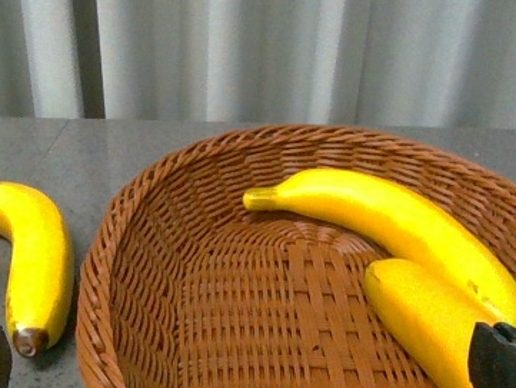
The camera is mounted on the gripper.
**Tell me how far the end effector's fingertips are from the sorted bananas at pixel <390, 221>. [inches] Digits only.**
11.5

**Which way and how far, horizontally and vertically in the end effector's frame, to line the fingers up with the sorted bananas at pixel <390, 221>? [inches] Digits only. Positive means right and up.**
5.0, -4.6

